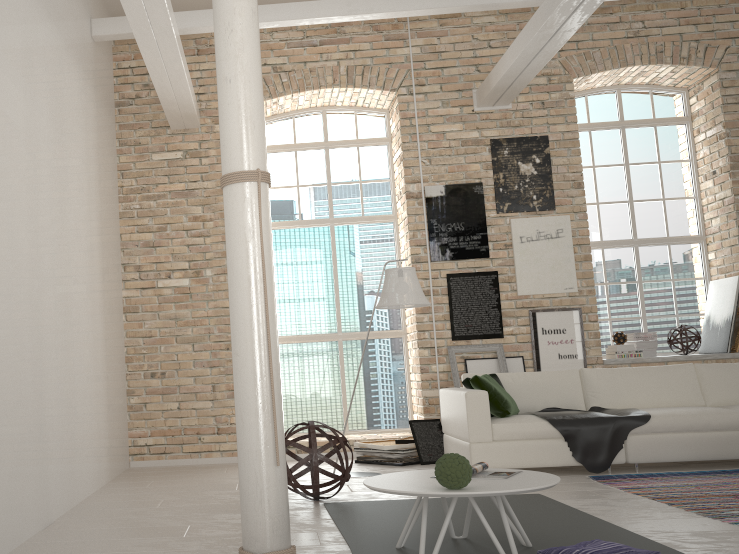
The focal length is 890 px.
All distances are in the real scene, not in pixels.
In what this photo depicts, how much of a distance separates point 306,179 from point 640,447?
14.9ft

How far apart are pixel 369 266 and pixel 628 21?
3.65 m

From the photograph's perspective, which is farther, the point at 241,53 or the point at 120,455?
the point at 120,455

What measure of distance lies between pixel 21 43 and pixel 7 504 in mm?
2884

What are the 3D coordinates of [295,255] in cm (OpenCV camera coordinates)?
(-82, -24, 993)

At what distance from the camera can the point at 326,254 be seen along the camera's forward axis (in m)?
9.97

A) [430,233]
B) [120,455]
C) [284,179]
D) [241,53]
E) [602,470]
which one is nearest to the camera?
[241,53]

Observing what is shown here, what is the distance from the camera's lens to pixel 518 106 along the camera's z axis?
9649 mm

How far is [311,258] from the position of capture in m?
9.95

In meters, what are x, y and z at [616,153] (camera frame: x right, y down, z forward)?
(2.64, -1.36, 10.45)

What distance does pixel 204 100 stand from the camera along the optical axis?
930 centimetres

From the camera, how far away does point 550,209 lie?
956 centimetres

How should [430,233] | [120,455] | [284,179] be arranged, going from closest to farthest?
1. [120,455]
2. [430,233]
3. [284,179]

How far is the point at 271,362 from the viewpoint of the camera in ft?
14.3

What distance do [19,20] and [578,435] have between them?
5.04m

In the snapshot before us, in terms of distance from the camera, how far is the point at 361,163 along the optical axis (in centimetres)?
1012

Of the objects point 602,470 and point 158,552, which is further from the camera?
point 602,470

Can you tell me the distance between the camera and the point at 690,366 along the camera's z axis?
8.23m

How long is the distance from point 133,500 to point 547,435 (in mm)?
3171

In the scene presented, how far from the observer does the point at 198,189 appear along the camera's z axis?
920cm

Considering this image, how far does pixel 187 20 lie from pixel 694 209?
5.86 metres

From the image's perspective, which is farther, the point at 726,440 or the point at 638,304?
the point at 638,304

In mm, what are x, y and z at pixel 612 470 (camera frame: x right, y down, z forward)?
(1846, 1503, 7461)
